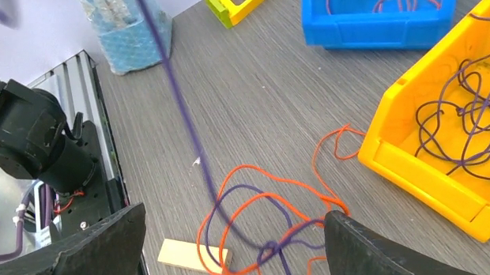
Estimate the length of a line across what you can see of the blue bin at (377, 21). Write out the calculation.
True span: about 15.1 cm
Edges: (301, 17), (454, 17)
Span in pixels = 454 - 301 = 153 px
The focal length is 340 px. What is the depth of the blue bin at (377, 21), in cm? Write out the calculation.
Distance from the camera = focal length * true span / span in pixels = 340 * 15.1 / 153 = 33.6 cm
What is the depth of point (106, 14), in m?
0.486
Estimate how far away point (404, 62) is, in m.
0.384
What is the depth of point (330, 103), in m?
0.392
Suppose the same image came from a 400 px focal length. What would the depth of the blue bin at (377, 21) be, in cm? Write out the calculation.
Distance from the camera = focal length * true span / span in pixels = 400 * 15.1 / 153 = 39.5 cm
